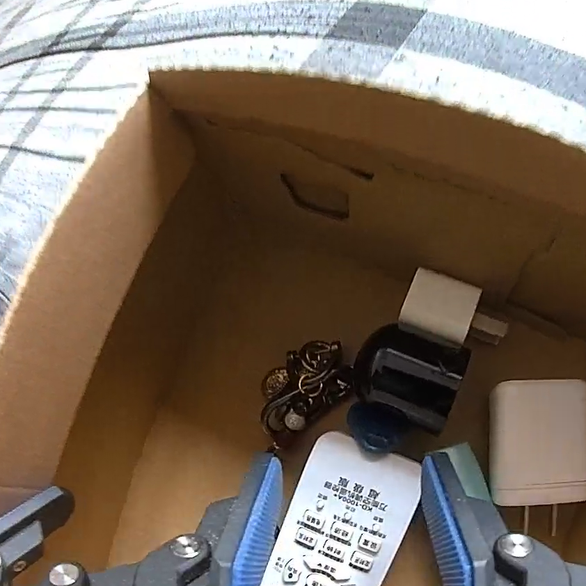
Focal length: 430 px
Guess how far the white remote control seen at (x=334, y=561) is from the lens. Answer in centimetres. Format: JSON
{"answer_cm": 15.8}
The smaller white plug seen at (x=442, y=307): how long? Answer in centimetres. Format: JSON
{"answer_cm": 4.5}
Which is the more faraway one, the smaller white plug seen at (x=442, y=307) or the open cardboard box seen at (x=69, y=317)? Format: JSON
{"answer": "smaller white plug"}
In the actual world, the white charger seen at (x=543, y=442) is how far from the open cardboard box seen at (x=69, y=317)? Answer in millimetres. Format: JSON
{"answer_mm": 179}
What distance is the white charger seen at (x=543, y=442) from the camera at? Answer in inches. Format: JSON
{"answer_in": 6.1}
